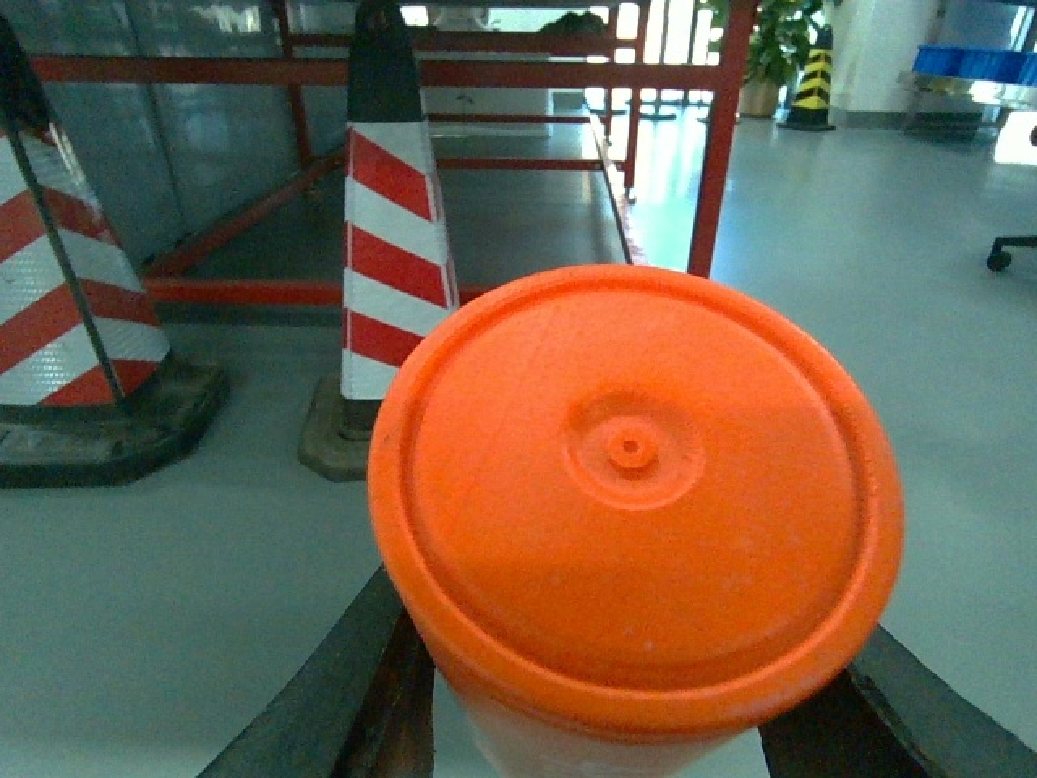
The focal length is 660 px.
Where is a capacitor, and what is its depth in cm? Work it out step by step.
Position in the image: (632, 488)
Edge pixels: (516, 281), (755, 724)
Span in pixels = √((755 - 516)² + (724 - 281)²) = 503 px
Actual span ≈ 4.8 cm
Distance from the camera = focal length × actual span / span in pixels = 660 × 4.8 / 503 = 6.3 cm
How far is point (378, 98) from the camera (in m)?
0.907
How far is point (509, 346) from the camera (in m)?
0.065
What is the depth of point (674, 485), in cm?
6.4
